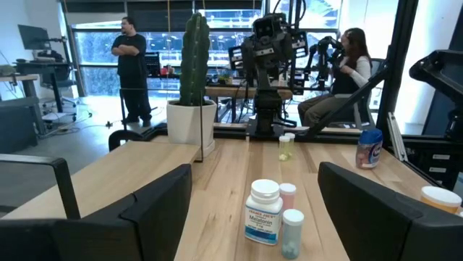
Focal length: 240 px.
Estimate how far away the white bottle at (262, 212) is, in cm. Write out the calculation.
Actual size ~ 9.0 cm
Edge pixels: (260, 242), (266, 179)
Size in pixels = sqrt((266 - 260)**2 + (242 - 179)**2) = 63 px
Depth = focal length * actual size / size in pixels = 240 * 9.0 / 63 = 34.3 cm
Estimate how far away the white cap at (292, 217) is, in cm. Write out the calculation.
Actual size ~ 2.5 cm
Edge pixels: (283, 217), (303, 217)
Size in pixels = 303 - 283 = 20 px
Depth = focal length * actual size / size in pixels = 240 * 2.5 / 20 = 30.0 cm
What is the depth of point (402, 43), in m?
0.652
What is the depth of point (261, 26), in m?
0.556
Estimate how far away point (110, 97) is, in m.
4.631
